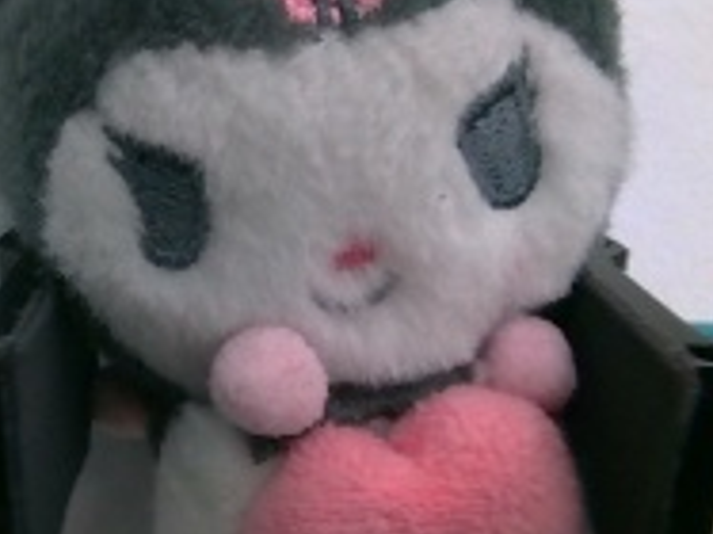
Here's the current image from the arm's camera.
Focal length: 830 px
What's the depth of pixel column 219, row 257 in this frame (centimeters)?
Maybe 7.0 centimeters.
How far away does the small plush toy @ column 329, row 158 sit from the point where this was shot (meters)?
Looks like 0.068 meters.
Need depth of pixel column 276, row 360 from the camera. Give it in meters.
It's roughly 0.070 meters from the lens.
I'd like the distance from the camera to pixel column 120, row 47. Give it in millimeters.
Approximately 66 millimeters.
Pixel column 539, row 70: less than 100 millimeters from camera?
yes
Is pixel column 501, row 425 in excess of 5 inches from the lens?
no
